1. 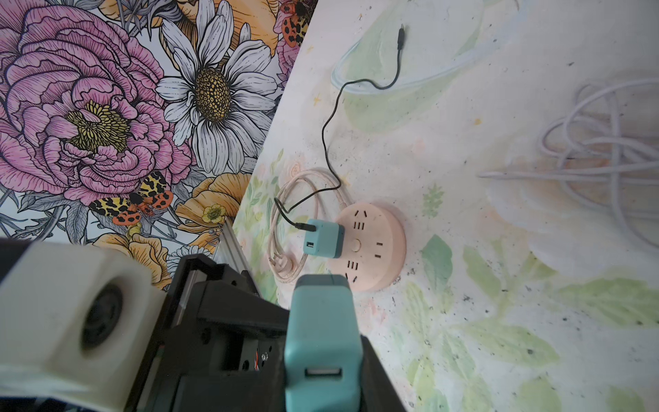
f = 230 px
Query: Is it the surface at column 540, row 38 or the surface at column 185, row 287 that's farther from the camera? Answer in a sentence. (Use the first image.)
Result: Looking at the surface at column 540, row 38 and the surface at column 185, row 287, the one further back is the surface at column 540, row 38.
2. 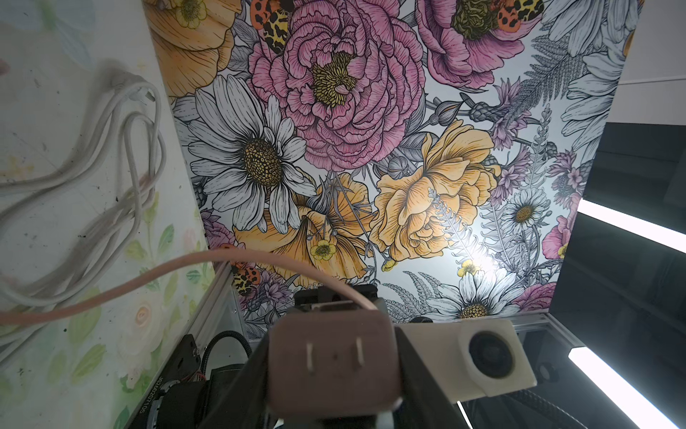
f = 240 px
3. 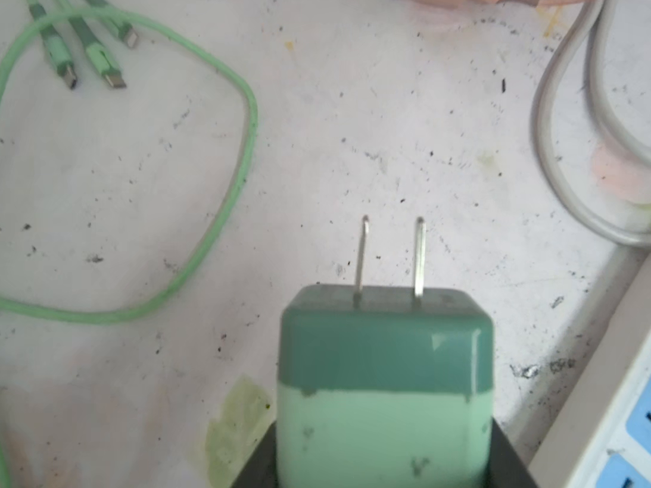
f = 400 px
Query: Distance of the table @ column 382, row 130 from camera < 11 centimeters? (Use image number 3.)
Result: no
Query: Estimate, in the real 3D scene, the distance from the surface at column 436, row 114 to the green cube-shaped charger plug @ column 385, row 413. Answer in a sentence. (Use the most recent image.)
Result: From the surface at column 436, row 114 to the green cube-shaped charger plug @ column 385, row 413 it is 16.1 centimeters.
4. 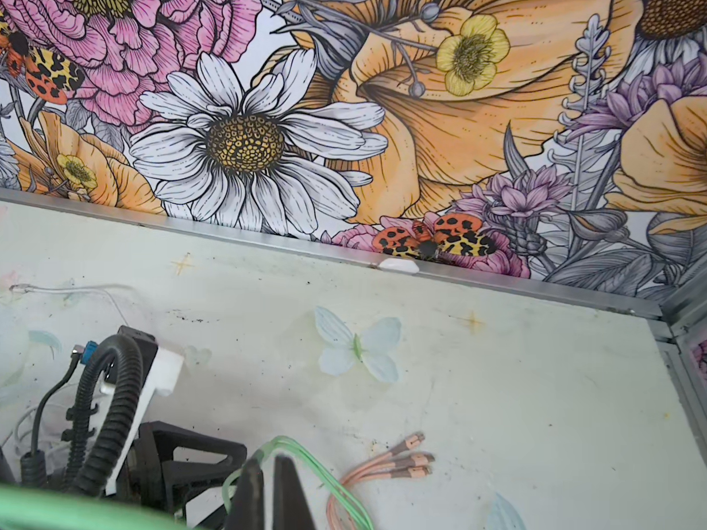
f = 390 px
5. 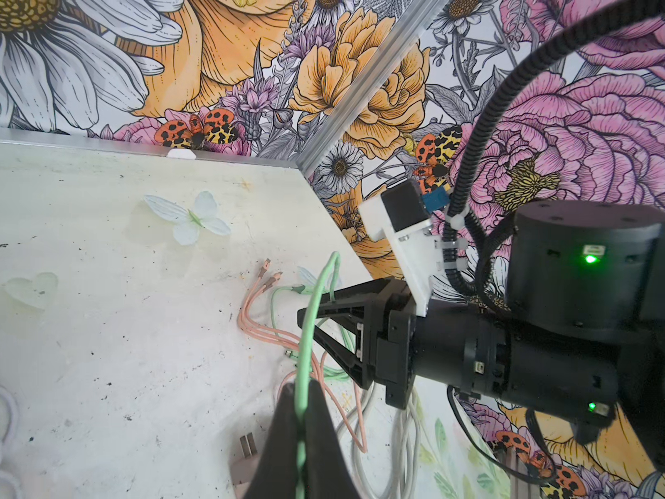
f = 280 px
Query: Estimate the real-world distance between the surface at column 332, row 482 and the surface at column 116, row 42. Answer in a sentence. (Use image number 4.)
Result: As the crow flies, the surface at column 332, row 482 to the surface at column 116, row 42 is 48.8 centimeters.
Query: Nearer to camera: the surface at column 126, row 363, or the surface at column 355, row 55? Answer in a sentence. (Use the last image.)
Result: Comparing how far the surface at column 126, row 363 and the surface at column 355, row 55 are from the camera, the nearer is the surface at column 126, row 363.
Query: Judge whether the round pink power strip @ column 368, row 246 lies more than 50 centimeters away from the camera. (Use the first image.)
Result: no
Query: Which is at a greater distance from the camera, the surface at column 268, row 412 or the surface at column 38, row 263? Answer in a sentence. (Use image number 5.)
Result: Looking at the surface at column 268, row 412 and the surface at column 38, row 263, the one further back is the surface at column 268, row 412.
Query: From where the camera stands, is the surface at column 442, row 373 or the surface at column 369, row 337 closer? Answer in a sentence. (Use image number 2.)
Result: Depth-wise, of the surface at column 442, row 373 and the surface at column 369, row 337, the nearer is the surface at column 369, row 337.
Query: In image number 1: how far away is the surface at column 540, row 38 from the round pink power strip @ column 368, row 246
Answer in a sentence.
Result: The real-world distance between the round pink power strip @ column 368, row 246 and the surface at column 540, row 38 is approximately 24.1 centimeters.
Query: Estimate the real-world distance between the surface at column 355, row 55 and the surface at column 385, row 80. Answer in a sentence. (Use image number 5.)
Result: The distance from the surface at column 355, row 55 to the surface at column 385, row 80 is 9.0 centimeters.
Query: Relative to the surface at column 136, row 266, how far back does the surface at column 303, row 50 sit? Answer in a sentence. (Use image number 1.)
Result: The depth of the surface at column 303, row 50 minus the depth of the surface at column 136, row 266 comes out to 43.1 centimeters.
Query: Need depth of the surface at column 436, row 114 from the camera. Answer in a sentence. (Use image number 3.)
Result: Looking through the camera, the surface at column 436, row 114 is about 19.7 centimeters away.
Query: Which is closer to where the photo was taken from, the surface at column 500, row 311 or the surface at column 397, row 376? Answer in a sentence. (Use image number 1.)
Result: For the surface at column 500, row 311 versus the surface at column 397, row 376, closer to the camera is the surface at column 500, row 311.
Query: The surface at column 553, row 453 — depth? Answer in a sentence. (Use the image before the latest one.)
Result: The distance between the camera and the surface at column 553, row 453 comes out to 43.8 centimeters.
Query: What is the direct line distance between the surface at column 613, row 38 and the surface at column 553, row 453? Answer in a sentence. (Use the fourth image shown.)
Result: In the real scene, the surface at column 613, row 38 and the surface at column 553, row 453 are separated by 35.6 centimeters, point to point.
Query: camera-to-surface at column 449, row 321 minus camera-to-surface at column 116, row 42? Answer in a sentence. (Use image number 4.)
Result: The additional distance from the camera to the surface at column 449, row 321, beyond the surface at column 116, row 42, is 13.0 centimeters.
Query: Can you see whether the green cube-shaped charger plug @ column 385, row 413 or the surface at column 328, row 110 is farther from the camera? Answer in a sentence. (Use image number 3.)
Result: Comparing the green cube-shaped charger plug @ column 385, row 413 with the surface at column 328, row 110, the object at greater depth is the surface at column 328, row 110.
